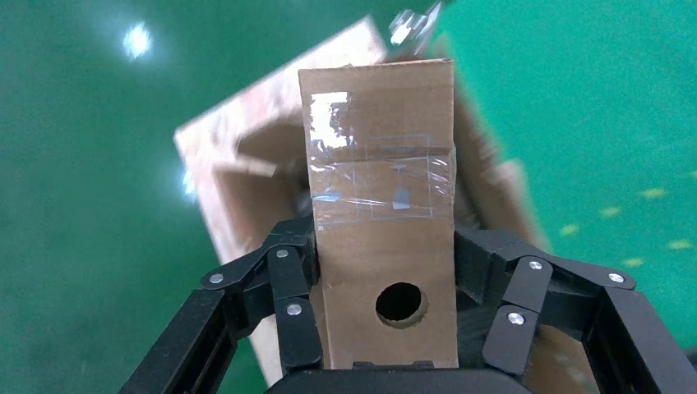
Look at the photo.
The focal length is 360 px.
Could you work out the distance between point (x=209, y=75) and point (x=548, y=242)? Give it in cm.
About 58.7 cm apart.

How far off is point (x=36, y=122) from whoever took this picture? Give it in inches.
The camera is 26.4 in from point (x=36, y=122).

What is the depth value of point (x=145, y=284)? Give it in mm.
The depth is 612 mm.

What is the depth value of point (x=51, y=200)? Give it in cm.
It's 65.5 cm away.

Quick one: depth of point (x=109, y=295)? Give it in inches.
It's about 24.7 in away.

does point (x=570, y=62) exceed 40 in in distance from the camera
no

